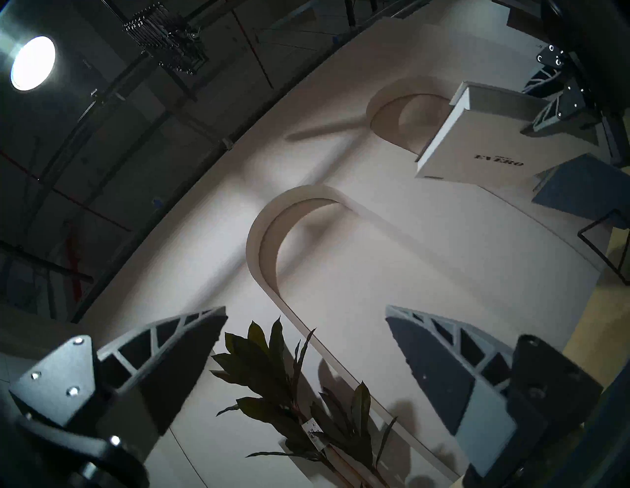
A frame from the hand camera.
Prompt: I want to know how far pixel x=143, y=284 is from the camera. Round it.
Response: about 6 feet

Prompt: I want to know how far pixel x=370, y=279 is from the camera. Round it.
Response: about 5 feet

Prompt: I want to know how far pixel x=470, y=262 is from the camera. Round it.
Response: about 4 feet

